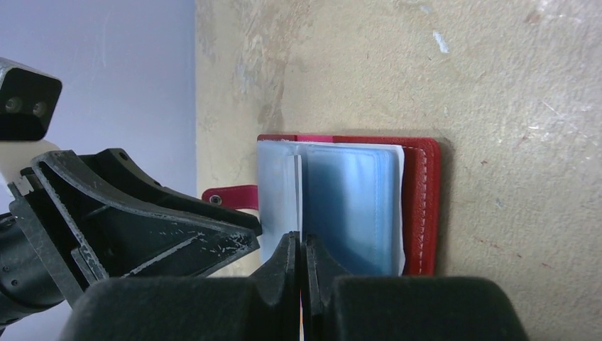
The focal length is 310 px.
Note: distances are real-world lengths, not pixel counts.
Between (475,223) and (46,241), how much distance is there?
20.1 centimetres

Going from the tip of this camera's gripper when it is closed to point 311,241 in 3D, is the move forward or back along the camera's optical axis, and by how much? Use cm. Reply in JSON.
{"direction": "back", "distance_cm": 1.8}

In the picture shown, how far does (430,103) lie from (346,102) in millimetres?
48

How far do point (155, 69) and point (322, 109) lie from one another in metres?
0.388

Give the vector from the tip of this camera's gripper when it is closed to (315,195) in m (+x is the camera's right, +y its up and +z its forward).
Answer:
(0.006, 0.017, -0.008)

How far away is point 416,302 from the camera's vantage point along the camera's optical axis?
33 millimetres

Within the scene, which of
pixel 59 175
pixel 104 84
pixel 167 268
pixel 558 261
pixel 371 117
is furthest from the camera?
pixel 104 84

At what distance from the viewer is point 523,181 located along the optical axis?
0.269ft

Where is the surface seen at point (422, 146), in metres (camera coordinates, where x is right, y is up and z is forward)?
(0.039, 0.009, 0.103)

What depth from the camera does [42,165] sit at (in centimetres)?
15.8

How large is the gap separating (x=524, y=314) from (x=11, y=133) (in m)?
0.252

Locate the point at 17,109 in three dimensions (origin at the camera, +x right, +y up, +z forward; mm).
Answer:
(-163, 37, 171)

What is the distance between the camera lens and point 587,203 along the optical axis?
7.1 centimetres

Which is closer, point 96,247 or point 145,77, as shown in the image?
point 96,247

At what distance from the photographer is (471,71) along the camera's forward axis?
9.2cm

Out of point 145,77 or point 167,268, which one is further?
point 145,77

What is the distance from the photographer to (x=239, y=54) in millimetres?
272

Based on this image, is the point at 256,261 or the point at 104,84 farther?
the point at 104,84

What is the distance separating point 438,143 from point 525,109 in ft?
0.092

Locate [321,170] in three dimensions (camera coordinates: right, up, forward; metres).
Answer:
(0.007, 0.002, 0.134)

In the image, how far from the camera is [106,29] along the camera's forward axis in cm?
41.1

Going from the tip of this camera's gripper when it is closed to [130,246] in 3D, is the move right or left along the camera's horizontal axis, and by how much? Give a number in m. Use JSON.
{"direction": "left", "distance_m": 0.099}

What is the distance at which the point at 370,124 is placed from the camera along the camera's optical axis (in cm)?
13.3

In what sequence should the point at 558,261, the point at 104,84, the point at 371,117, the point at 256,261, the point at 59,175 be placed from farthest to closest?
the point at 104,84
the point at 256,261
the point at 59,175
the point at 371,117
the point at 558,261

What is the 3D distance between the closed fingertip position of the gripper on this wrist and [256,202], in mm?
102

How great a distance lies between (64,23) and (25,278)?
367 mm

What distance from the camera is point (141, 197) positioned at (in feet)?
0.686
